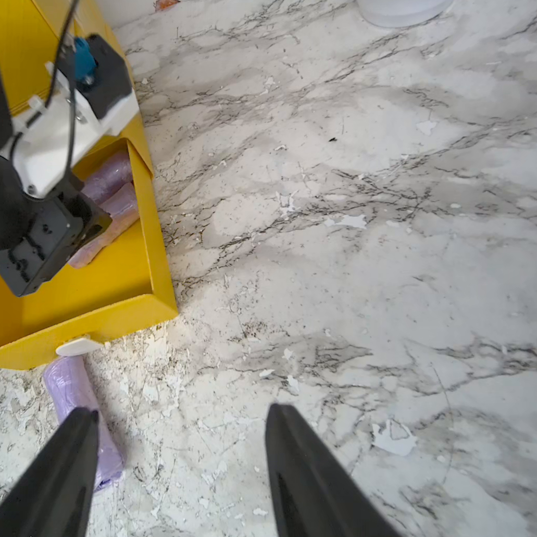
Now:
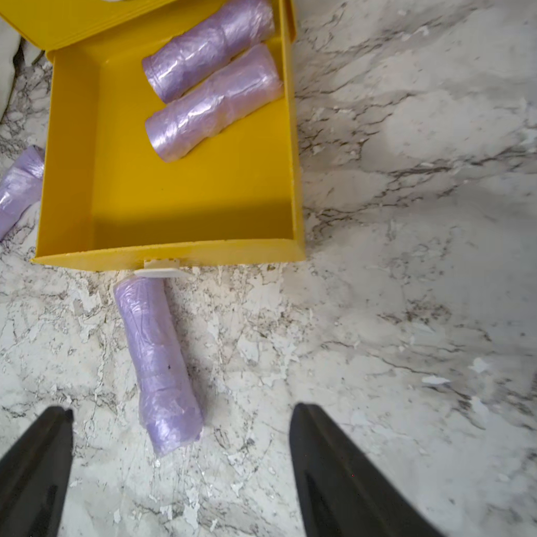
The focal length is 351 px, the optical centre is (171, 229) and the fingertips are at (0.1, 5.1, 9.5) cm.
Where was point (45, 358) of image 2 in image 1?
out of view
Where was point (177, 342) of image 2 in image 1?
[97, 404]
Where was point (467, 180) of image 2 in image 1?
[259, 242]
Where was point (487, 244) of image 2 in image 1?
[276, 277]
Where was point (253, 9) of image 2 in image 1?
[121, 164]
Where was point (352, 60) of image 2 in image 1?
[188, 184]
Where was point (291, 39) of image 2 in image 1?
[151, 177]
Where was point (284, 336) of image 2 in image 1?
[173, 374]
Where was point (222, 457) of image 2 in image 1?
[142, 490]
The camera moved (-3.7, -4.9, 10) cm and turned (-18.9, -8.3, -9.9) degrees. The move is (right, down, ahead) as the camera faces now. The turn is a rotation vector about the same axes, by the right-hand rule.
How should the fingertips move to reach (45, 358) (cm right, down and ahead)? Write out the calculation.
Same point in image 1: out of view, so can't triangulate
Estimated depth ≈ 31.1 cm
Right of the camera ≈ -11.2 cm
Down from the camera ≈ 10.6 cm
From the fingertips = (right, down, depth) - fingertips = (-11.2, 10.6, 31.1) - (0.1, 5.1, 9.5) = (-11.3, 5.5, 21.6) cm
Between the fingers? no
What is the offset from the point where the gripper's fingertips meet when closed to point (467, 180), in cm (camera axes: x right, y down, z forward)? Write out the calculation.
Same point in image 1: (259, 242)
Lens distortion: small
With the camera's turn undone = (259, 242) rotated by (18.9, 8.3, 9.9) degrees = (327, 143)
Disparity in x = 327 - 467 = -140 px
Pixels from centre = 327 - 171 = 156 px
Depth = (focal length · move right - pixels from centre · move ahead) / disparity = (351 · (-3.7) - 156 · 10) / (-140) = (-1298.7 - 1560) / (-140) = -2858.7 / (-140) = 20.4 cm
Right of the camera ≈ 17.2 cm
Down from the camera ≈ -2.6 cm
From the fingertips = (right, down, depth) - fingertips = (17.2, -2.6, 20.4) - (0.1, 5.1, 9.5) = (17.1, -7.7, 10.9) cm
Between the fingers? no
